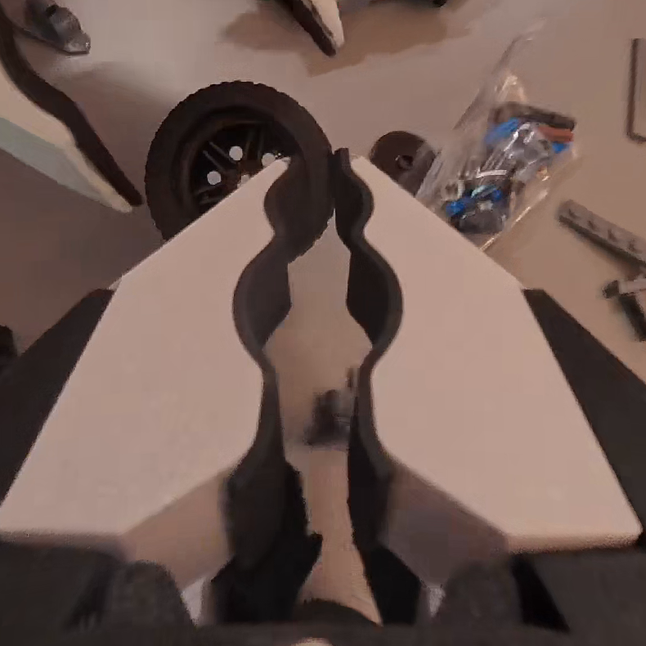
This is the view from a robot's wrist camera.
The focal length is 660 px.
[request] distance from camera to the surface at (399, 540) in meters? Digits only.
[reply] 0.078
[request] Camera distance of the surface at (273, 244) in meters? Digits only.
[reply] 0.103
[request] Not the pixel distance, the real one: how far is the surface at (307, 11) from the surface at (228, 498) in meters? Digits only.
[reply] 0.099
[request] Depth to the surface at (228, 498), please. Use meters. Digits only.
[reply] 0.072
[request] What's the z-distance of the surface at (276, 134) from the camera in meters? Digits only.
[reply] 0.145
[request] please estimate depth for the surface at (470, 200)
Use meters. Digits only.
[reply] 0.208
